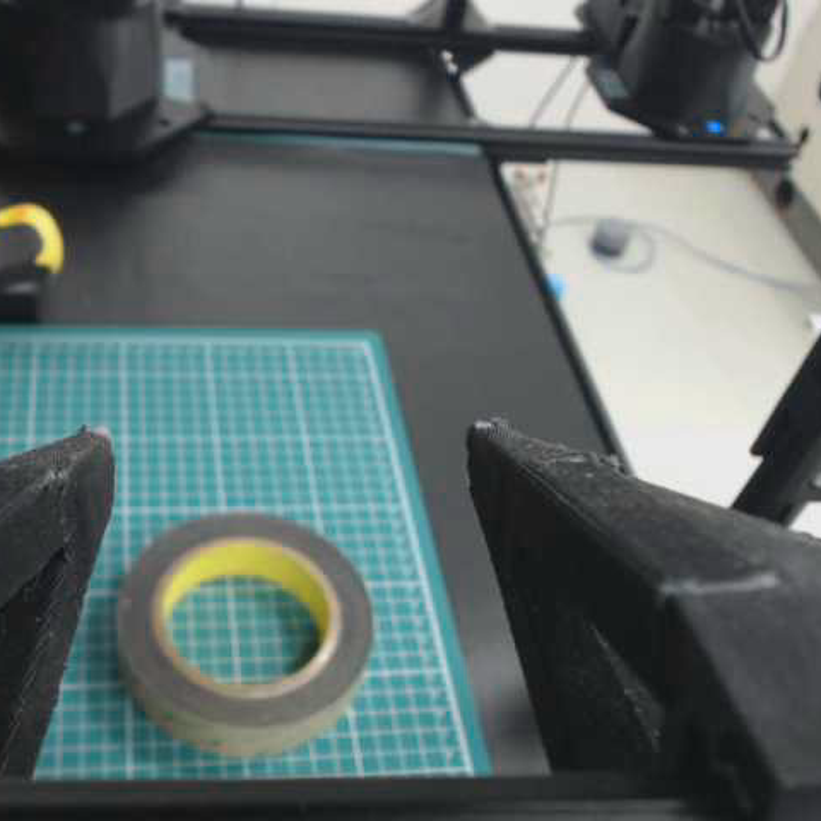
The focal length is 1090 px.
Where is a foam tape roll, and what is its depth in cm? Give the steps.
Pixel: (231, 719)
Endpoints: (118, 636), (372, 636)
Size in the image = 372 − 118 = 254 px
Physical size ≈ 11.4 cm
Depth = focal length × physical size / size in the image = 1090 × 11.4 / 254 = 48.9 cm
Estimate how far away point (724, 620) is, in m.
0.091
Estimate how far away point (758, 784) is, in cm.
8.4
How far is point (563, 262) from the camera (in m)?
2.040
